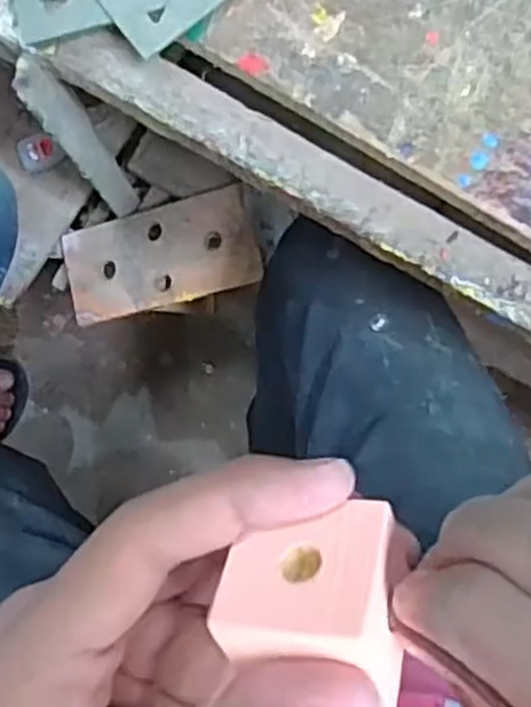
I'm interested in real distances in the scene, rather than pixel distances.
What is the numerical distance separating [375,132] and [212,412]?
660 millimetres

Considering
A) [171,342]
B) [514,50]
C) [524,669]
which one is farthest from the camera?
[171,342]

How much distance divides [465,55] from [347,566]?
347mm

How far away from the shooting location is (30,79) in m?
0.466

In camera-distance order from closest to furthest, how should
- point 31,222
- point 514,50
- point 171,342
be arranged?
point 514,50 → point 31,222 → point 171,342

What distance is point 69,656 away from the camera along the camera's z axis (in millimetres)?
151

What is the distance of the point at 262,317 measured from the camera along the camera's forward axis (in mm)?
635

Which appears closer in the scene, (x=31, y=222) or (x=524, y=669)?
(x=524, y=669)

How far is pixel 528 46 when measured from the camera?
42.1cm

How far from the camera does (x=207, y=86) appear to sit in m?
0.449

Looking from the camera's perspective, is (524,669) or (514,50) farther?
(514,50)

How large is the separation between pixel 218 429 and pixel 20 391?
267 millimetres

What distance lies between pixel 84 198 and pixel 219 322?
0.309 meters

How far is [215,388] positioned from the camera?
104.4 cm

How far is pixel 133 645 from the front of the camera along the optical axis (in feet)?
0.587

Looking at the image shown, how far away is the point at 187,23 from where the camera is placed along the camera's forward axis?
1.394 feet

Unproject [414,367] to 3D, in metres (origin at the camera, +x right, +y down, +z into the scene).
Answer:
(0.093, 0.009, 0.506)

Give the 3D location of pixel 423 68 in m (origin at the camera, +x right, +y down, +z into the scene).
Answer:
(0.082, -0.148, 0.424)

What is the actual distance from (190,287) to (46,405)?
402 mm

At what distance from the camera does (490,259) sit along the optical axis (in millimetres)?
437

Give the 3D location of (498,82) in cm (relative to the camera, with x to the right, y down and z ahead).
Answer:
(11.9, -13.9, 42.1)

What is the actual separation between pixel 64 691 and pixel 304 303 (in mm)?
417

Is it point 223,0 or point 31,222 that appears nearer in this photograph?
point 223,0
